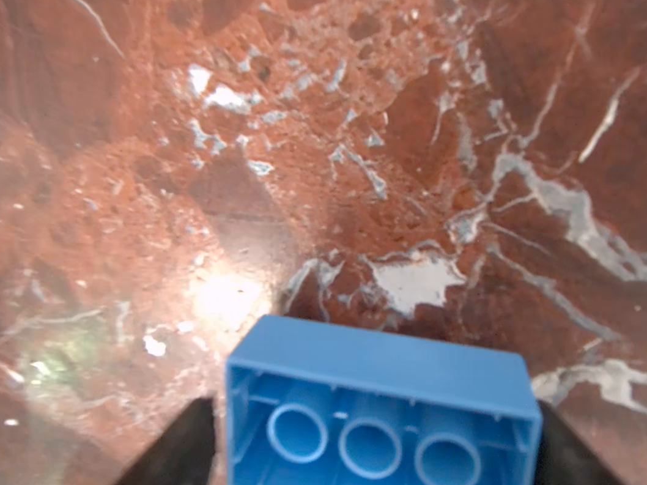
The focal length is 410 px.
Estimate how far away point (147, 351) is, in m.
0.121
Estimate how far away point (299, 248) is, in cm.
10.6
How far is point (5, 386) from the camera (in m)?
0.134
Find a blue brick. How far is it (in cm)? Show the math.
Location: (383, 430)
Edge pixels: (227, 407), (535, 457)
Apparent size = sqrt((535 - 227)^2 + (457 - 407)^2) = 312 px
Real size ≈ 6.1 cm
Depth = focal length * real size / apparent size = 410 * 6.1 / 312 = 8.0 cm
